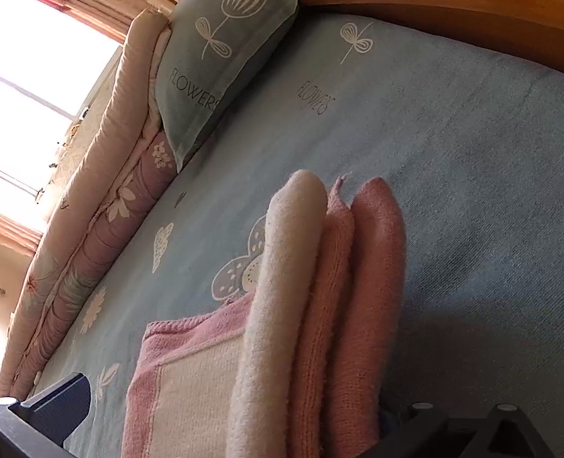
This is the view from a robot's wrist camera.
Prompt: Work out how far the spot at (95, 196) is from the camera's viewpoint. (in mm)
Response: That's 943 mm.

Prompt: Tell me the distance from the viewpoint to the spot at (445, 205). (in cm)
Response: 24 cm, roughly.

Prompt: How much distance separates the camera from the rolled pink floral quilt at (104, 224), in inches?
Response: Around 38 in.

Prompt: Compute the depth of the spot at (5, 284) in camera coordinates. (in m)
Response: The camera is 2.45 m from the spot at (5, 284).

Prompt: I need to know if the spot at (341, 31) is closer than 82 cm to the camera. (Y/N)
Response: Y

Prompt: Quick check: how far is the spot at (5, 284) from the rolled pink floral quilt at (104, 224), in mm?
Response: Straight line: 2273 mm.

